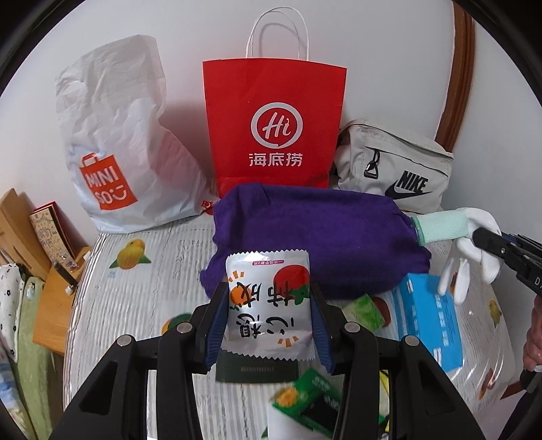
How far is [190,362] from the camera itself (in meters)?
0.06

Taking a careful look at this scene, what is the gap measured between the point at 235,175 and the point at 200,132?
0.14 m

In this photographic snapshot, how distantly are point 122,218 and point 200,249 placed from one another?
15.2 cm

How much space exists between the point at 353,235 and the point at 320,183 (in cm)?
12.3

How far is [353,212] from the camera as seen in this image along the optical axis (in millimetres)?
394

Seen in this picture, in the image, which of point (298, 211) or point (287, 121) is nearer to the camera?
point (287, 121)

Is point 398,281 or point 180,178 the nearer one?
point 398,281

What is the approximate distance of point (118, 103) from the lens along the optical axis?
167 mm

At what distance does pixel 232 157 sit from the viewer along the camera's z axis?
34.5 cm

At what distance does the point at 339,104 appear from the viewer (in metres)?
0.28

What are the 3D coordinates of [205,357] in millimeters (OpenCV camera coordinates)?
(-23, 45, 65)

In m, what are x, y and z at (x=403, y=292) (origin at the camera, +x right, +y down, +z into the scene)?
(0.196, 0.083, 0.245)

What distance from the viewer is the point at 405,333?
21.9 cm

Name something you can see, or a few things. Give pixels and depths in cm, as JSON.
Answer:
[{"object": "purple towel", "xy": [318, 234], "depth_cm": 35.5}, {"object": "red paper bag", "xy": [274, 122], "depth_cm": 29.9}, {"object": "desk", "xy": [142, 298], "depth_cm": 25.8}, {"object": "white plastic bag", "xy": [115, 142], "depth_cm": 19.5}, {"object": "blue pack", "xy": [430, 325], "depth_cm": 18.7}, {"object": "white snack packet", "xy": [269, 306], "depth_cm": 10.4}]

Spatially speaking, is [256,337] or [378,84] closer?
[256,337]

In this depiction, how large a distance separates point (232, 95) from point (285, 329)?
312 mm

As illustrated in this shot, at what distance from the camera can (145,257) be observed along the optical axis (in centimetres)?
30.5

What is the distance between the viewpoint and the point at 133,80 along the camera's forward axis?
0.520ft
